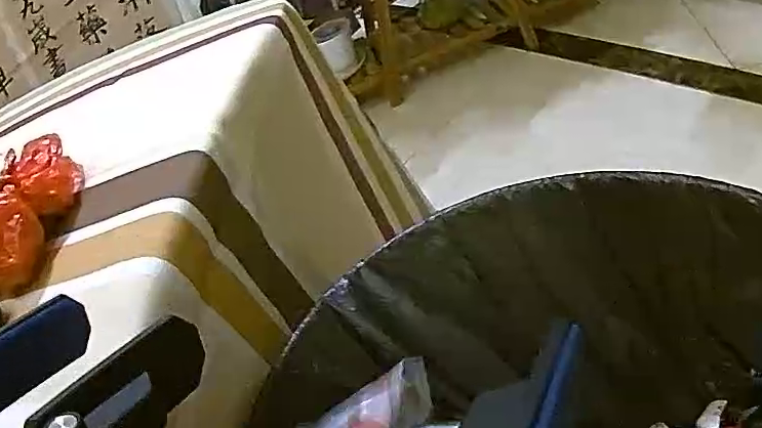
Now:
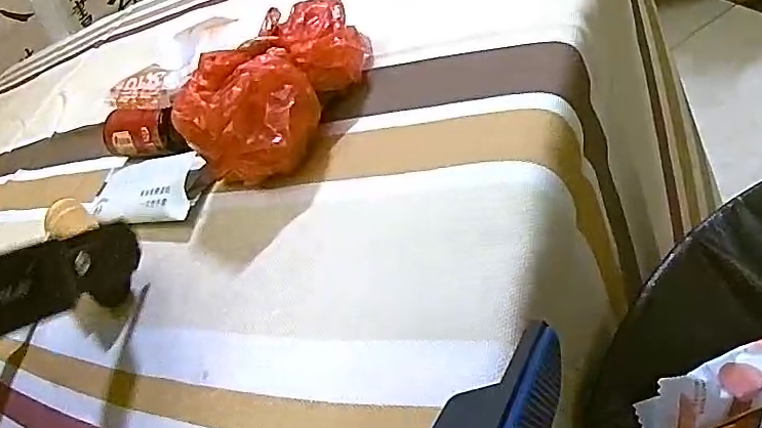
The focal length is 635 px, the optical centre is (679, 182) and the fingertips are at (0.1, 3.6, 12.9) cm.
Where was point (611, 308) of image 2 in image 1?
[265, 371]
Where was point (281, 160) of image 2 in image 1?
[17, 274]
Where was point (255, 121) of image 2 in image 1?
out of view
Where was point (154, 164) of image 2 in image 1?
out of view
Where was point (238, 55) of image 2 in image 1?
out of view
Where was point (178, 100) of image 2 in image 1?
out of view
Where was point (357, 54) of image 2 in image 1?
[68, 181]
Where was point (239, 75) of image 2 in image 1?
out of view
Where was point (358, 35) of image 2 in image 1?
[71, 164]
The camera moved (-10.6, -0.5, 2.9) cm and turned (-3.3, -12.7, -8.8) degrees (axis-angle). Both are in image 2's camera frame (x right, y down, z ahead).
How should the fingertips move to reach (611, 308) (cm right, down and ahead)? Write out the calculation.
In image 1: (265, 371)
Lens distortion: too large to triangulate
Depth by eye ~ 22.4 cm
Right of the camera = (x - centre x) * depth / focal length = (611 - 679) * 22.4 / 635 = -2.4 cm
Down from the camera = (y - centre y) * depth / focal length = (308 - 182) * 22.4 / 635 = 4.4 cm
Offset = (right, down, depth) - fingertips = (-2.4, 4.4, 22.4) - (0.1, 3.6, 12.9) = (-2.5, 0.8, 9.5) cm
Would the fingertips close on that exact spot? no
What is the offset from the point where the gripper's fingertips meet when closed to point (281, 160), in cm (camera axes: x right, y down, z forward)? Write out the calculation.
In image 1: (17, 274)
Lens distortion: too large to triangulate
Depth by eye ~ 17.4 cm
Right of the camera ~ -12.7 cm
Down from the camera ~ -0.7 cm
Offset = (right, down, depth) - fingertips = (-12.7, -0.7, 17.4) - (0.1, 3.6, 12.9) = (-12.8, -4.3, 4.5) cm
Would the fingertips close on that exact spot? no
